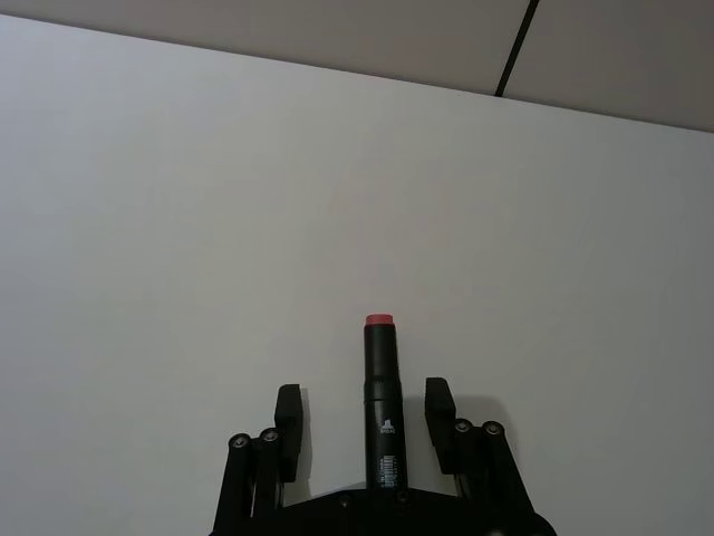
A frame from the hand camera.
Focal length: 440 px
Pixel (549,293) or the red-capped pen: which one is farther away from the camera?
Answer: Pixel (549,293)
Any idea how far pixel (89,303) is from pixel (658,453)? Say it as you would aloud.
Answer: Twenty-seven centimetres
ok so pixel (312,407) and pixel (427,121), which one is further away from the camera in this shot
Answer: Pixel (427,121)
